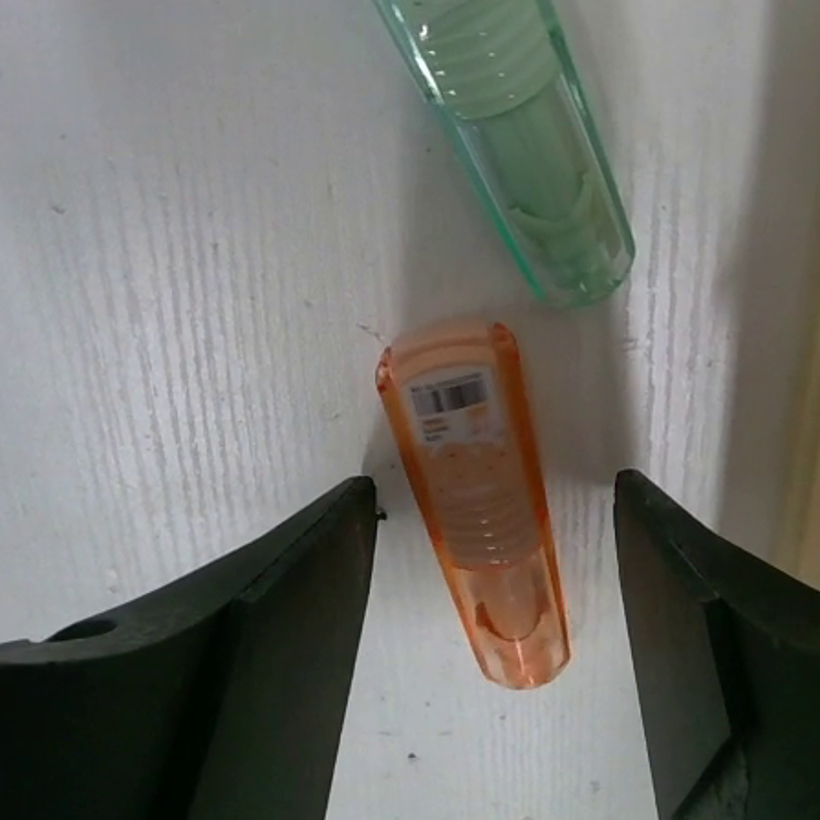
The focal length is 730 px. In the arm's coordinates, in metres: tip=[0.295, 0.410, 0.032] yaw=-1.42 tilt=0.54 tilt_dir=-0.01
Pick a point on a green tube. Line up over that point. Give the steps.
Green tube: at (515, 132)
Going straight down, the gripper lands at: (494, 488)
Gap right in the image ≈ 0.005 m
Gap up in the image ≈ 0.069 m
Image right, in the arm's axes = (cos(yaw), sin(yaw)) = (cos(-1.42), sin(-1.42)) = (0.150, -0.989)
Image up, in the arm's axes = (-sin(yaw), cos(yaw)) = (0.989, 0.150)
Move = gap right × image right + gap up × image up = 0.005 × (0.150, -0.989) + 0.069 × (0.989, 0.150) = (0.069, 0.005) m
Target = tip + move = (0.295, 0.410) + (0.069, 0.005) = (0.364, 0.415) m
Distance to move = √(0.069² + 0.005²) = 0.069 m
Lined up already (within 0.02 m)? 0.069 ≥ 0.02, so no
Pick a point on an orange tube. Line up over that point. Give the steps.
Orange tube: at (473, 500)
Going straight down, the gripper lands at: (494, 488)
Gap right in the image ≈ -0.004 m
Gap up in the image ≈ 0.006 m
Image right, in the arm's axes = (cos(yaw), sin(yaw)) = (cos(-1.42), sin(-1.42)) = (0.150, -0.989)
Image up, in the arm's axes = (-sin(yaw), cos(yaw)) = (0.989, 0.150)
Move = gap right × image right + gap up × image up = -0.004 × (0.150, -0.989) + 0.006 × (0.989, 0.150) = (0.005, 0.005) m
Target = tip + move = (0.295, 0.410) + (0.005, 0.005) = (0.300, 0.415) m
Distance to move = √(0.005² + 0.005²) = 0.007 m
Lined up already (within 0.02 m)? 0.007 < 0.02, so yes
